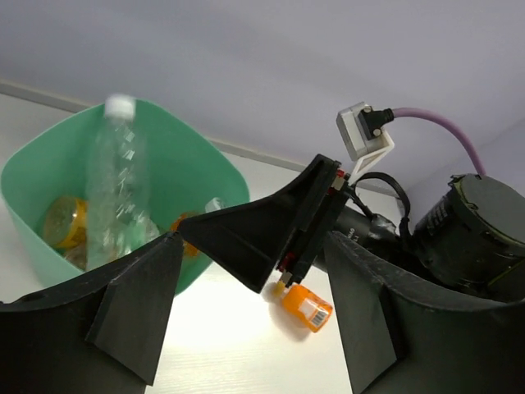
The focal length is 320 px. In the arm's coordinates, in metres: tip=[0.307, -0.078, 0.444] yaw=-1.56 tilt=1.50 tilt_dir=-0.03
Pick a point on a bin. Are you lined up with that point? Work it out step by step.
Bin: at (190, 172)
Going straight down, the gripper lands at: (119, 362)
Error right in the picture ≈ 0.014 m
Error up in the picture ≈ 0.208 m
Picture right, in the arm's axes = (cos(yaw), sin(yaw)) = (cos(-1.56), sin(-1.56)) = (0.011, -1.000)
Picture up, in the arm's axes = (-sin(yaw), cos(yaw)) = (1.000, 0.011)
Move = error right · picture right + error up · picture up = 0.014 · (0.011, -1.000) + 0.208 · (1.000, 0.011) = (0.208, -0.012) m
New position = tip + move = (0.307, -0.078) + (0.208, -0.012) = (0.515, -0.090) m
Distance to move = √(0.208² + (-0.012)²) = 0.208 m
Lined up (within 0.02 m)? 0.208 ≥ 0.02, so no
